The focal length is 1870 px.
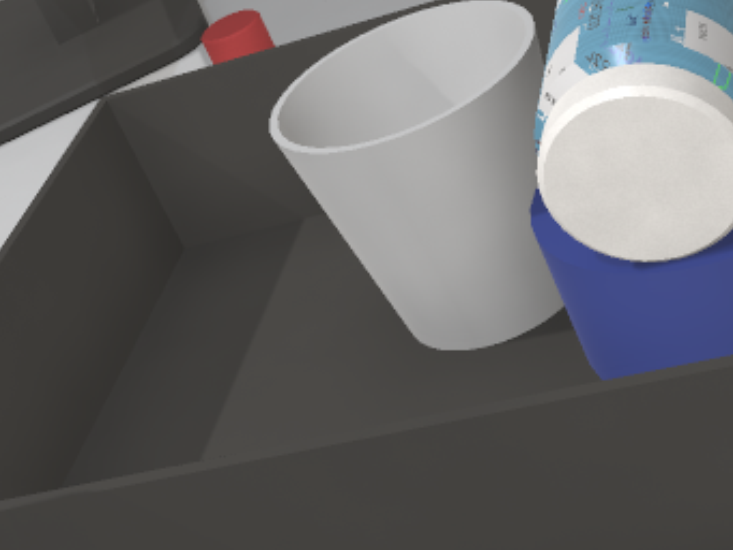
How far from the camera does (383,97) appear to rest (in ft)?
2.093

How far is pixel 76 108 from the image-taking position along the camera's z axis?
955 mm

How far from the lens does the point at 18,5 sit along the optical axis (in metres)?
1.117

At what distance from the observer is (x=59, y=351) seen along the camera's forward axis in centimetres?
65.8

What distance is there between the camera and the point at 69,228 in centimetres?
68.1

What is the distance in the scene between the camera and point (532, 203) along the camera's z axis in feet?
1.881

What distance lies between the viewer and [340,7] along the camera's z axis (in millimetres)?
927
